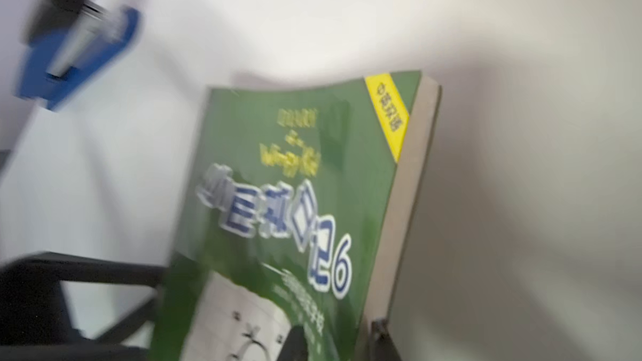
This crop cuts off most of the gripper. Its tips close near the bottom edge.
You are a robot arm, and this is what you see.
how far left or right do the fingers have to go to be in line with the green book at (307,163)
Left by 1.2 cm.

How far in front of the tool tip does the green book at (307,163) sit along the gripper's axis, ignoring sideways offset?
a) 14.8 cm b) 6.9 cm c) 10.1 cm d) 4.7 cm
b)

